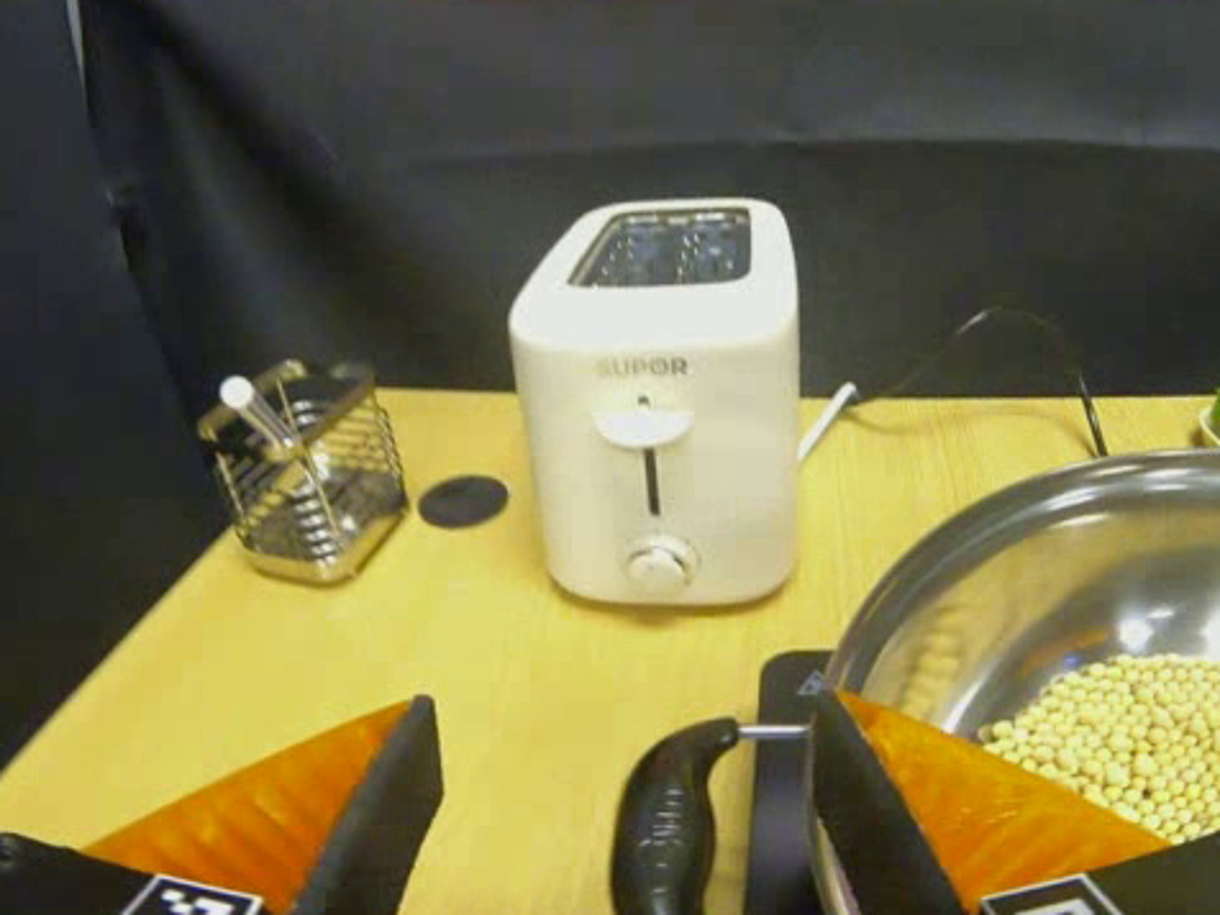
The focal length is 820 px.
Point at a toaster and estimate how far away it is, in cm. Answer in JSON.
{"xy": [659, 306], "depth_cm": 31.4}
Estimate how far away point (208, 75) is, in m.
0.56
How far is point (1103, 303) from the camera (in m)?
0.60
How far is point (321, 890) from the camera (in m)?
0.08
